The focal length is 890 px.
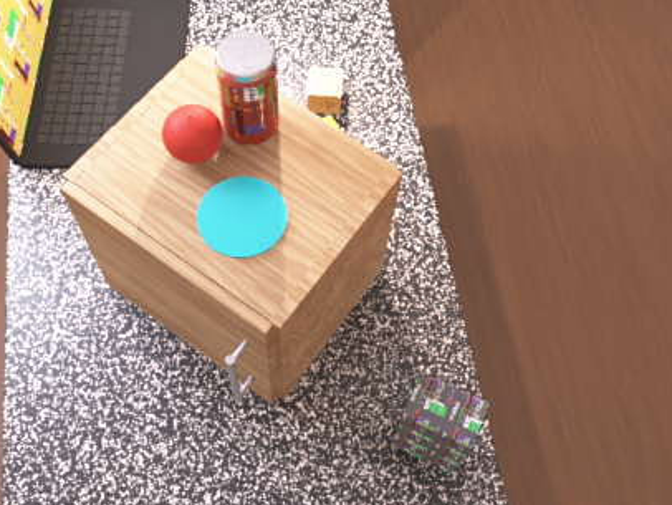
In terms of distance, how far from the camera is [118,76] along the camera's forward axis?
4.676 feet

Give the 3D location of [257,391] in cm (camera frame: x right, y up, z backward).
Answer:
(-10.4, -18.5, -122.2)

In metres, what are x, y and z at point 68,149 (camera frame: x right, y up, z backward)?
(-0.406, 0.157, -1.369)

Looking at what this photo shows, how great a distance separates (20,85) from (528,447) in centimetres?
126.8

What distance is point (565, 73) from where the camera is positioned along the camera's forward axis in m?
2.36

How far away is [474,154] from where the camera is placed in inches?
88.38

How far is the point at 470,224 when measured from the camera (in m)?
2.16

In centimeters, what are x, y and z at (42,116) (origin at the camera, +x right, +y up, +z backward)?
(-45.4, 21.1, -139.0)

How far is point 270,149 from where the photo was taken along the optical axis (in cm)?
105.9

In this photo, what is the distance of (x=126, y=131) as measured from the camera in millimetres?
1062

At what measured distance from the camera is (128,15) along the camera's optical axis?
4.843ft

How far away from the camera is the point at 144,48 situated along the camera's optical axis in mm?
1451

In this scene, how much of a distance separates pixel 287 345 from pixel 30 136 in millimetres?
595

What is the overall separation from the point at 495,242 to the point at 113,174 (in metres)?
1.28

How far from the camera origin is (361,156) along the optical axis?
106.0 cm

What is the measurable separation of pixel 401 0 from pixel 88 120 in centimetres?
129.6
